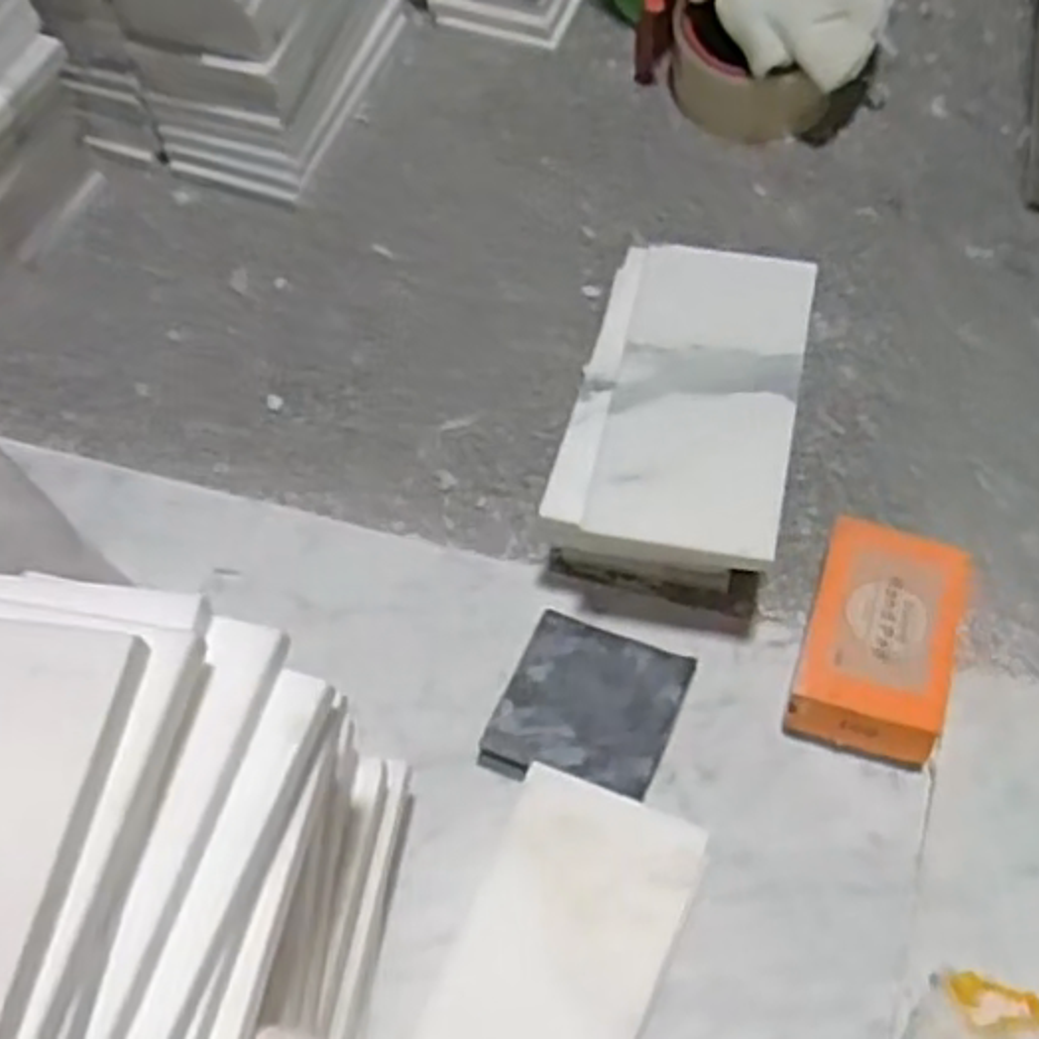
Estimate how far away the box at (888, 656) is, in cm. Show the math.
Opposite edges: (914, 534), (857, 752)
Actual span ≈ 9.4 cm
Span in the image = √((914 − 857)² + (752 − 534)²) = 225 px
Focal length ≈ 1160 px
Depth = focal length × actual span ÷ span in the image = 1160 × 9.4 ÷ 225 = 48.5 cm
